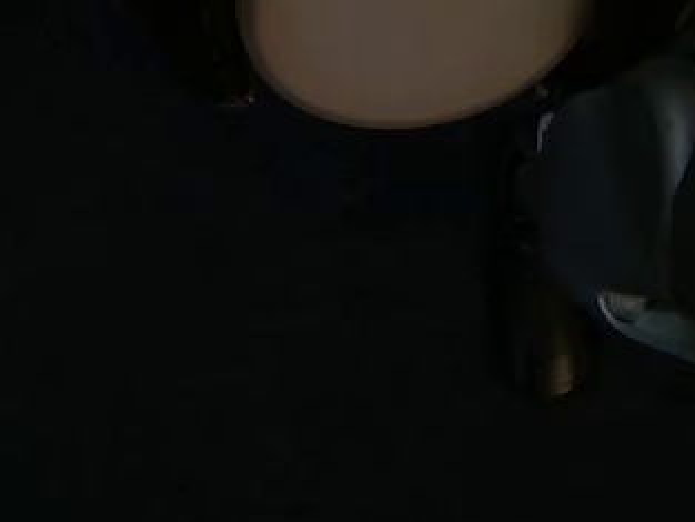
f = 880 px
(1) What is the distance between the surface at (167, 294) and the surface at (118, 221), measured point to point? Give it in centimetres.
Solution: 6.2 cm
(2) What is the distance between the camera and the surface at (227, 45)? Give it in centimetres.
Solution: 8.5 cm
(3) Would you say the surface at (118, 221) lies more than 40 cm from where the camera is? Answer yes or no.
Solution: yes
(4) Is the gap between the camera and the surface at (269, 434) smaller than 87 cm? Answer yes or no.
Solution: yes
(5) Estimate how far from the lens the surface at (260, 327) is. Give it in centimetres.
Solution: 58.6 cm
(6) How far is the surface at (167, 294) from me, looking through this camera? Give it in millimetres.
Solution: 591 mm
